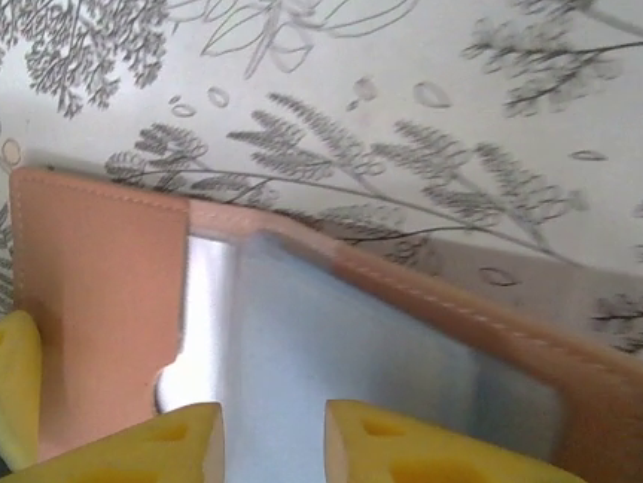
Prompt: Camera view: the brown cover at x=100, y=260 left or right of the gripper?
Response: left

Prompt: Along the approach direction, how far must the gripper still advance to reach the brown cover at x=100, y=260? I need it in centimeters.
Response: about 6.4 cm

